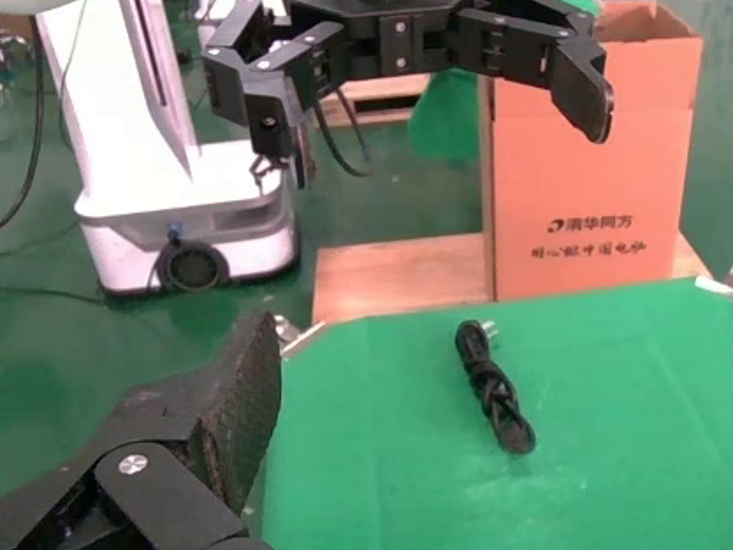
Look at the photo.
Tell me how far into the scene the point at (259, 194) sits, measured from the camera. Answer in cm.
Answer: 227.9
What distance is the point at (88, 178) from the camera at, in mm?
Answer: 2253
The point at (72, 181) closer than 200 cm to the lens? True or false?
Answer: false
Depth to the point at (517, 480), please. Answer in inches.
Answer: 28.8
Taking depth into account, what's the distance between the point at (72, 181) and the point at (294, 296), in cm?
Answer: 140.1
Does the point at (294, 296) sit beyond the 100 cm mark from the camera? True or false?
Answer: true
